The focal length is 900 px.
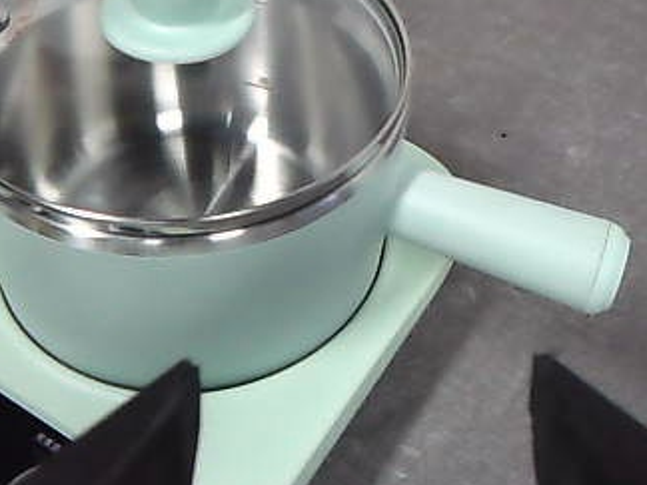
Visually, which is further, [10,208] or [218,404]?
[218,404]

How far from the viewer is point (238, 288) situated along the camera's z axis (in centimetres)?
28.2

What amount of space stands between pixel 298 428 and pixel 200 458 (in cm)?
3.4

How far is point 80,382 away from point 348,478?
11.3 centimetres

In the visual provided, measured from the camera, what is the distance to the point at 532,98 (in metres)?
0.512

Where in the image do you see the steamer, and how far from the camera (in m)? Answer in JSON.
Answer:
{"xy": [190, 258], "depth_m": 0.264}

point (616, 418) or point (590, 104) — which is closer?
point (616, 418)

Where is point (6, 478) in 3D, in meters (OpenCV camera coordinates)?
(-0.101, 0.075, 0.302)

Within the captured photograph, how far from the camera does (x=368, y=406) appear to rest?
38.7 cm

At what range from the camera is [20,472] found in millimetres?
303

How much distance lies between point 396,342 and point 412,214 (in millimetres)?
69

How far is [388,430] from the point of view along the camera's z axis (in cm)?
38.1

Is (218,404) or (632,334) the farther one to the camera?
(632,334)

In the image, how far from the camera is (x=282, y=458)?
312 millimetres

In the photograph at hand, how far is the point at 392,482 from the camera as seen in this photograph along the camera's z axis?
1.204 feet

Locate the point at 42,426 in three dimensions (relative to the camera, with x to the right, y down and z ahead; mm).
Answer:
(-94, 61, 314)

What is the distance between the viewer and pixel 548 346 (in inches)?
16.11

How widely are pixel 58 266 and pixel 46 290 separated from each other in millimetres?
21
